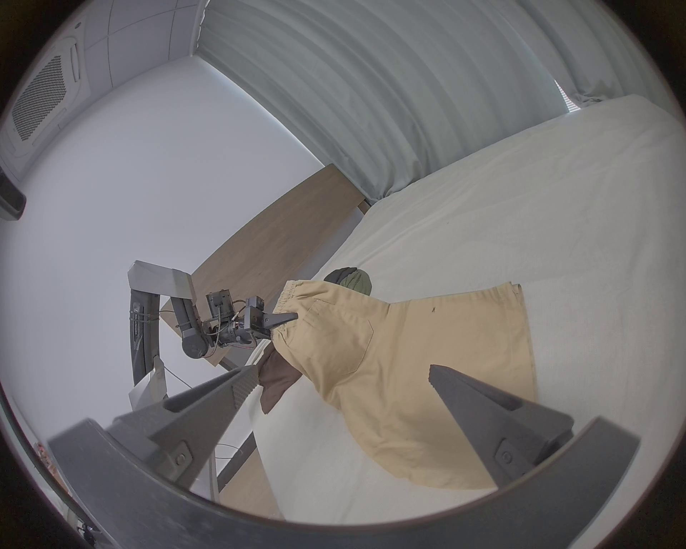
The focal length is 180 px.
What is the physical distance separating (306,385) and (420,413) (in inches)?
11.33

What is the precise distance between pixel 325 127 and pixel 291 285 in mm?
1302

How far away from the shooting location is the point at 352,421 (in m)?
0.228

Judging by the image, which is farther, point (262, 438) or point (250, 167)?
point (250, 167)

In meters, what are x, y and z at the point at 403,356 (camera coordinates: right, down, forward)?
(0.099, 0.133, 0.279)

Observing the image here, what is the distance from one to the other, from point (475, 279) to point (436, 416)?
226 mm

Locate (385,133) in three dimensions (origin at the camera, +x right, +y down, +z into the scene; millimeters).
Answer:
(268, -879, 963)

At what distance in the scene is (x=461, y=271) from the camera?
1.036 ft

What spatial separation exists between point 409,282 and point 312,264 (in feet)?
2.641

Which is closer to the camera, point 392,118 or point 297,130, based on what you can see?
point 392,118

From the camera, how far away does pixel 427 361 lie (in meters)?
0.243

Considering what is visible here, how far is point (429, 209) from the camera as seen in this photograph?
0.625 metres

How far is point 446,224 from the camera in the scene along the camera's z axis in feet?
1.527

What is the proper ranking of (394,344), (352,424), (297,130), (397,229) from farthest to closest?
(297,130)
(397,229)
(394,344)
(352,424)

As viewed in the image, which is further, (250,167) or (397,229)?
(250,167)

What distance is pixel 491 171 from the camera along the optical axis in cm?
48.2

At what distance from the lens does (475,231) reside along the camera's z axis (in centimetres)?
35.8

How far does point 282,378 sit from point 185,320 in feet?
0.941

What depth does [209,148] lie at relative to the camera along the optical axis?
909 millimetres

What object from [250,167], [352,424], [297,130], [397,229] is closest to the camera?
[352,424]

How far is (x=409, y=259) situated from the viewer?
0.484m

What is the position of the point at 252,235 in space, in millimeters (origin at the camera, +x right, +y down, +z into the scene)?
(-503, -219, 958)

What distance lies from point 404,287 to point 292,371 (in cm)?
35.8
